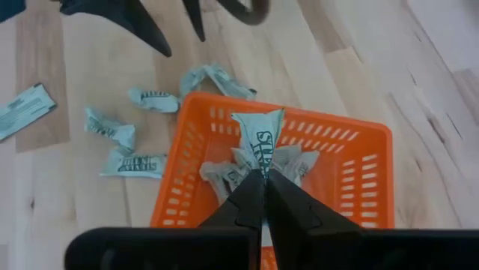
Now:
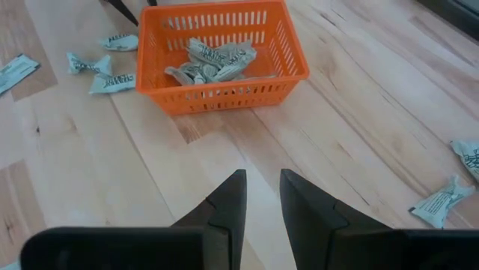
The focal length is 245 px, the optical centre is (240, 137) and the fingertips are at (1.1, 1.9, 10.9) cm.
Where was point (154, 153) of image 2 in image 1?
out of view
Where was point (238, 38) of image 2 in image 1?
[305, 143]
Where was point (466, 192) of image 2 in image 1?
out of view
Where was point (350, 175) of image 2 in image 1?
out of view
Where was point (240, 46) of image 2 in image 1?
[305, 156]
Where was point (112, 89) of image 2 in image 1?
[128, 174]
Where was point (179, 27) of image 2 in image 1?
[230, 118]
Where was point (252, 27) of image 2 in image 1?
[330, 139]
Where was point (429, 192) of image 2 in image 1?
out of view
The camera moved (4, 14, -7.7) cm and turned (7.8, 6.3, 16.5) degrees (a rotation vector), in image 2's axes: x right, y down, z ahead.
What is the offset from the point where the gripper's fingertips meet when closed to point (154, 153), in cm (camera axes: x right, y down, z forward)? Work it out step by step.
Match in image 1: out of view, so can't triangulate
Depth ≈ 24.1 cm
Right of the camera = (x - centre x) * depth / focal length = (154 - 240) * 24.1 / 245 = -8.5 cm
Down from the camera = (y - centre y) * depth / focal length = (153 - 137) * 24.1 / 245 = 1.6 cm
From the fingertips = (right, down, depth) - fingertips = (-8.5, 1.6, 24.1) - (1.1, 1.9, 10.9) = (-9.6, -0.3, 13.2) cm
Is that point where the fingertips would close? no
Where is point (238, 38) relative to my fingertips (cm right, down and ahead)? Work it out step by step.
Match in image 1: (305, 143)
Lens distortion: small
With the camera's turn undone = (305, 143) rotated by (-7.8, -6.3, -16.5) degrees = (281, 161)
Disparity in y = 161 - 38 = 123 px
Pixels from centre = 161 - 137 = 24 px
Depth = (focal length * move down - pixels from centre * move ahead) / disparity = (245 * 14 - 24 * (-7.7)) / 123 = (3430 - (-184.8)) / 123 = 3614.8 / 123 = 29.4 cm
Right of the camera = (x - centre x) * depth / focal length = (238 - 240) * 29.4 / 245 = -0.2 cm
Down from the camera = (y - centre y) * depth / focal length = (38 - 137) * 29.4 / 245 = -11.9 cm
From the fingertips = (right, down, depth) - fingertips = (-0.2, -11.9, 29.4) - (1.1, 1.9, 10.9) = (-1.3, -13.8, 18.5) cm
Is that point where the fingertips would close? no
